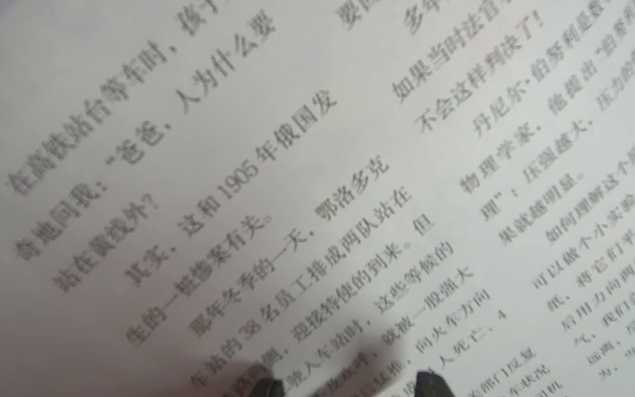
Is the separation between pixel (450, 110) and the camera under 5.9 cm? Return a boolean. false
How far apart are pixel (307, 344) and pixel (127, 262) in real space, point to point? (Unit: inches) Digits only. 1.6
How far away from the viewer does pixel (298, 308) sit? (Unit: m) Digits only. 0.090
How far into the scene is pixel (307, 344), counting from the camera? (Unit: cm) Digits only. 9.4
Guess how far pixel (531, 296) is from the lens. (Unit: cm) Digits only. 10.0
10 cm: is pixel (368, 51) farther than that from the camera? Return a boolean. false
